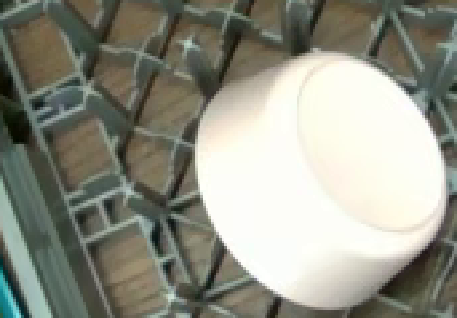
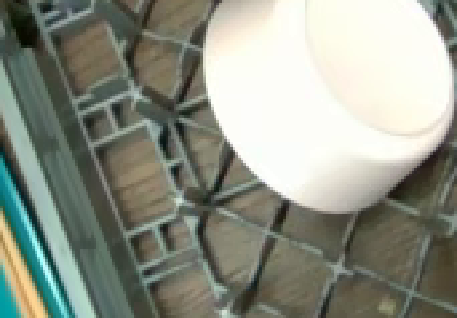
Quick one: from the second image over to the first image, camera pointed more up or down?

Up

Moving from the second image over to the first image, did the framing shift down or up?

Up

